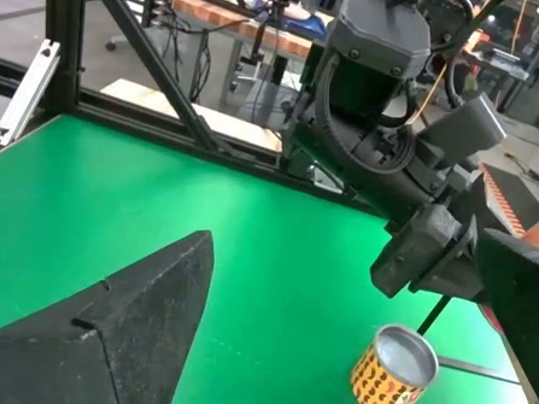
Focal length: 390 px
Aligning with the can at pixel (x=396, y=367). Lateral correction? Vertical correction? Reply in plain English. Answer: In the plane at right angles to the fingers, the tool must move to align with the can at pixel (x=396, y=367) by 5.9 cm right and 21.5 cm down.
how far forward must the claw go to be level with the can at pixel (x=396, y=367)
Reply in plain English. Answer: The approach depth from the fingertips to the can at pixel (x=396, y=367) is about 16.9 cm.
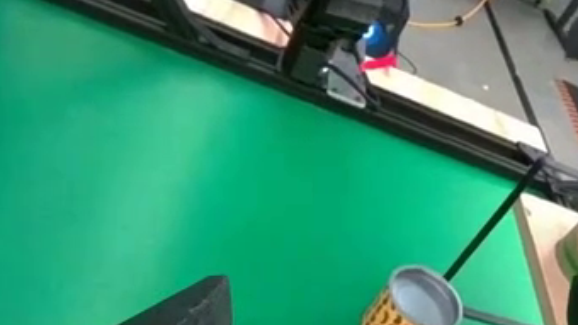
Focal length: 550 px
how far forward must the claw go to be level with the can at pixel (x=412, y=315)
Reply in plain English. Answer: The approach depth from the fingertips to the can at pixel (x=412, y=315) is about 27.1 cm.
